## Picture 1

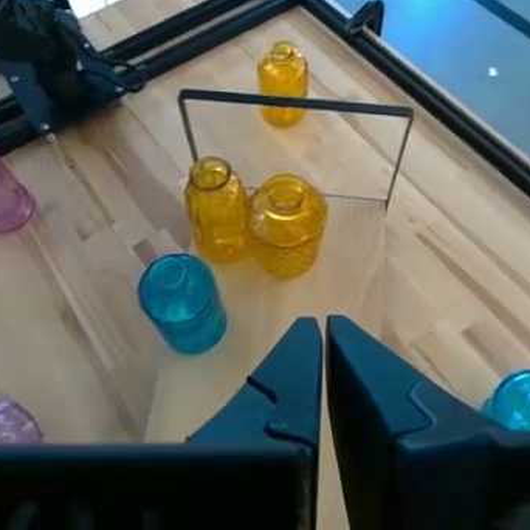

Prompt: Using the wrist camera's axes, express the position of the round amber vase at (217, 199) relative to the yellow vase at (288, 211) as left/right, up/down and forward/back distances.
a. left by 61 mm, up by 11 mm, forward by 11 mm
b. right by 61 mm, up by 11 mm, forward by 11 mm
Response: a

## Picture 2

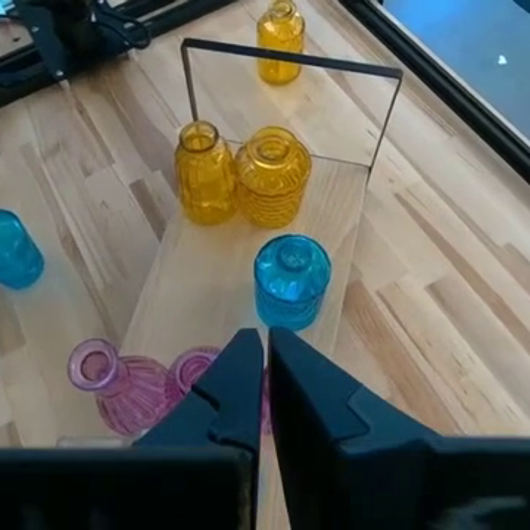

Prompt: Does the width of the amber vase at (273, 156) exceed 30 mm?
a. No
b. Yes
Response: b

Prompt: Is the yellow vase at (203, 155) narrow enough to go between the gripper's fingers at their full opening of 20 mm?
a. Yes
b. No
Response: b

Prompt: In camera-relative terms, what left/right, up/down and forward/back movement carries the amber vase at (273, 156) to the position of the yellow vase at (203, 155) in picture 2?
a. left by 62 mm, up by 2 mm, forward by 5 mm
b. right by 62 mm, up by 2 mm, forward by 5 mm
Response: a

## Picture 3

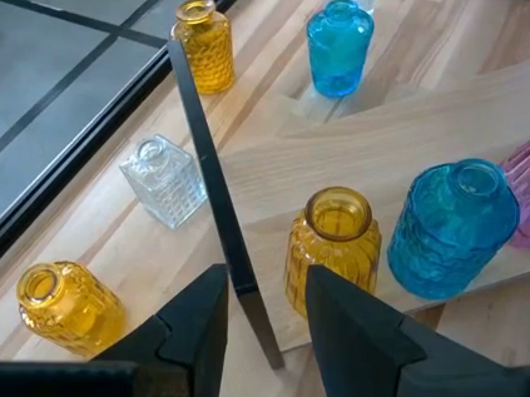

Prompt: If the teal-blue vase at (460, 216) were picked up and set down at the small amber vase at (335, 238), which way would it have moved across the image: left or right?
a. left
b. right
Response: a

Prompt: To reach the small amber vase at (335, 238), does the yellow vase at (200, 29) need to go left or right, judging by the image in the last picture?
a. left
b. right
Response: b

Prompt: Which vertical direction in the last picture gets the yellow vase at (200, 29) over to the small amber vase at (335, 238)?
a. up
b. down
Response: b

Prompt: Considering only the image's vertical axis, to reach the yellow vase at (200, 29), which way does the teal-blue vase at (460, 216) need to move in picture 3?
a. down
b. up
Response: b

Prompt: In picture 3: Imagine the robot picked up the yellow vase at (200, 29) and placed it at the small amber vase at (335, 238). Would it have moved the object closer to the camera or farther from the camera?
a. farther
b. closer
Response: b

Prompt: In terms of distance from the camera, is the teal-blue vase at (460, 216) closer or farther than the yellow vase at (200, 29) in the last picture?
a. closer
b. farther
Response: a

